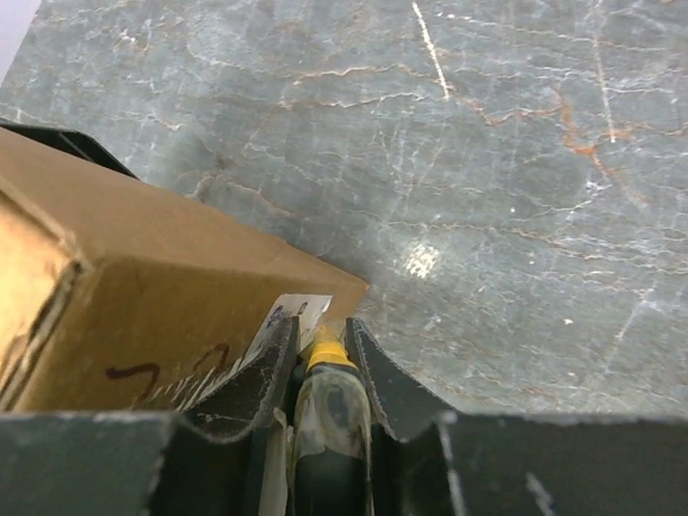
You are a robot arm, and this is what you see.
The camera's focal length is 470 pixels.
<question>I need to know: is the spot at pixel <302, 73> nearer the camera than the spot at pixel <680, 267> is? Return a boolean.</question>
<answer>false</answer>
<question>Looking at this photo, what's the depth of the spot at pixel <646, 352>? Measure in centimeters.</question>
<answer>22.0</answer>
<question>What's the range from the camera to the spot at pixel <569, 316>? Measure in centimeters.</question>
<answer>23.4</answer>
<question>The spot at pixel <302, 73> from the spot at pixel <419, 342>, distance? Measure in centimeters.</question>
<answer>19.0</answer>
<question>For this image, determine the depth of the spot at pixel <435, 173>. Measure in centimeters.</question>
<answer>26.8</answer>
<question>What's the camera depth reading for the spot at pixel <419, 342>? Measure in centimeters.</question>
<answer>26.0</answer>
<question>depth from camera for the spot at pixel <519, 397>
Measure in centimeters.</question>
<answer>23.8</answer>
